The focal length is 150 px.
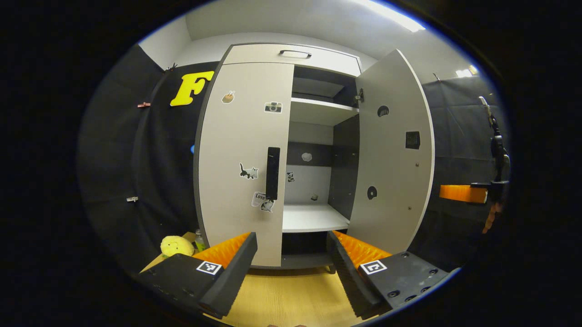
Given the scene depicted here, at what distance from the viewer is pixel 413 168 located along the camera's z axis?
215 mm

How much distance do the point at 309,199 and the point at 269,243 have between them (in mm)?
381

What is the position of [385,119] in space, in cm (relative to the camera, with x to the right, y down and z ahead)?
(24.5, -13.4, 29.7)

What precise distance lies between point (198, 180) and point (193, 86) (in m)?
0.80

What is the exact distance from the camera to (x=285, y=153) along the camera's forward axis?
39.2 centimetres

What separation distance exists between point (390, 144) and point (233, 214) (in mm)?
480

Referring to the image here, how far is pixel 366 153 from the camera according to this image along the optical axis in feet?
1.28

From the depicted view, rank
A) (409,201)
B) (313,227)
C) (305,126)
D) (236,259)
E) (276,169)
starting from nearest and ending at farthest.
(236,259)
(409,201)
(276,169)
(313,227)
(305,126)

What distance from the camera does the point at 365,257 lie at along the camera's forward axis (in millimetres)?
79

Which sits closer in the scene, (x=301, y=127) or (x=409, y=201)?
(x=409, y=201)

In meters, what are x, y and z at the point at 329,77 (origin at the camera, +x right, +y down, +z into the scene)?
(0.154, -0.385, 0.447)

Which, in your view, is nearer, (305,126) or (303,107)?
(303,107)

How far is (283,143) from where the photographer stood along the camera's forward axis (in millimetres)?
390

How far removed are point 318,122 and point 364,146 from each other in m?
0.31

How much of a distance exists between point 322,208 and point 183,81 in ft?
4.18

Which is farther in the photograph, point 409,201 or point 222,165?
point 222,165

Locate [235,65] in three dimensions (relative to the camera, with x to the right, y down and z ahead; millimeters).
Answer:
(-184, -387, 357)

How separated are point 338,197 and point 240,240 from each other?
1.881ft

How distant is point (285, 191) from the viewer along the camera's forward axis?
741 mm

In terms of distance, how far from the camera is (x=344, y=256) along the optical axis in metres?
0.09

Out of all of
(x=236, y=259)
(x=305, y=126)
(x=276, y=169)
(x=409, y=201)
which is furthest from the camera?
(x=305, y=126)

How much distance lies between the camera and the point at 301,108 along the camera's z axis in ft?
1.60

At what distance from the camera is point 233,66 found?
0.36 metres
